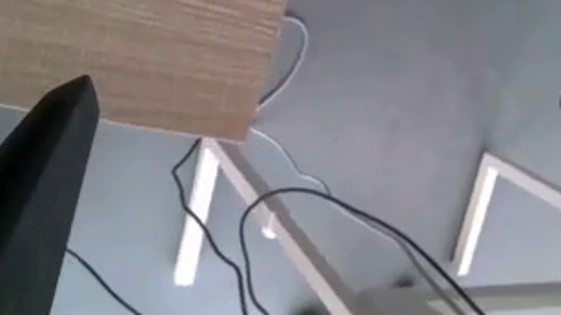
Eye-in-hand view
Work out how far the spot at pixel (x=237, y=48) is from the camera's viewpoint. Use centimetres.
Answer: approx. 35.2 centimetres
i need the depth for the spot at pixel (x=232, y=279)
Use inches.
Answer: approx. 53.6 inches
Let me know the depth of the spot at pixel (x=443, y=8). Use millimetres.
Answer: approx. 1317 millimetres
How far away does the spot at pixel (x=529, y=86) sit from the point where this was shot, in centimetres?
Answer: approx. 151.3 centimetres
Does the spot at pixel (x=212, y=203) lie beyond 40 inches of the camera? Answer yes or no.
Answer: yes
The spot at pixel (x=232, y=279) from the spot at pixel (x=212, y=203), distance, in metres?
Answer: approx. 0.205 metres
